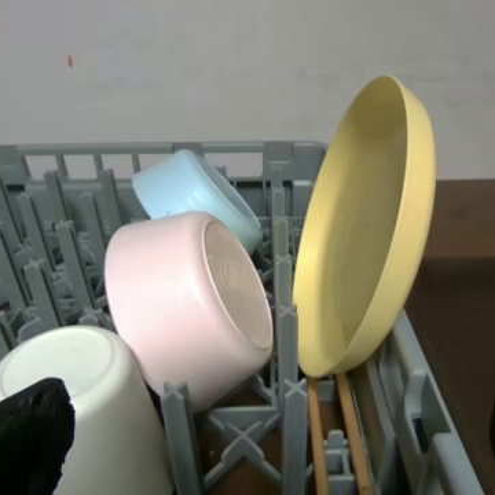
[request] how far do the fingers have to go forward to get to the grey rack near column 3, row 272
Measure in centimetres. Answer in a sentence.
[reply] The grey rack near column 3, row 272 lies ahead of the gripper tips, along the gripper axis, by 24.3 centimetres.
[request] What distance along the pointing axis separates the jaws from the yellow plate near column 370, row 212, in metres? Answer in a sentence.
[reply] The approach depth from the fingertips to the yellow plate near column 370, row 212 is about 0.221 metres.
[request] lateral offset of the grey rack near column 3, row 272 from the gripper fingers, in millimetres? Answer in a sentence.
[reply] To line the gripper up with the grey rack near column 3, row 272, it needs to move 222 millimetres left.
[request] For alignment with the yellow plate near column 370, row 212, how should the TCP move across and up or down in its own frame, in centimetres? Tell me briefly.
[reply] You'd move 6.6 centimetres right and 4.3 centimetres down.
